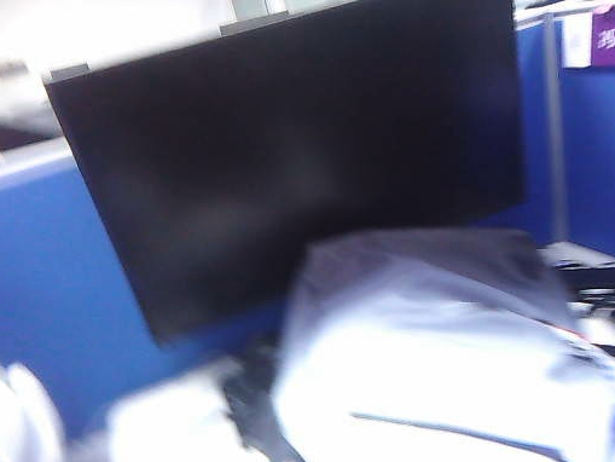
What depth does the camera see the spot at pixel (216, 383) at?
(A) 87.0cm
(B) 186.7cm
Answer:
A
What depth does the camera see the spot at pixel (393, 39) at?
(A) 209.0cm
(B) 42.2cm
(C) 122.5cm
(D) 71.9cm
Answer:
D
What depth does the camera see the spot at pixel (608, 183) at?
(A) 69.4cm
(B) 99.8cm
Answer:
B
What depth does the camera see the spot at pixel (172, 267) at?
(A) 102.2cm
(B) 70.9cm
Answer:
B
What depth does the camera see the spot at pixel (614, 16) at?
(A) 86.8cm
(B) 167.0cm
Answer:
A
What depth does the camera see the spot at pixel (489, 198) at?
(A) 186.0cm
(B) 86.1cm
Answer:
B
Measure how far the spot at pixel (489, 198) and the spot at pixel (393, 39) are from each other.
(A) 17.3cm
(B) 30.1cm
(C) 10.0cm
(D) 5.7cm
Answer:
B
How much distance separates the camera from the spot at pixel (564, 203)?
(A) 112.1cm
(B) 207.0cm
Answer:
A
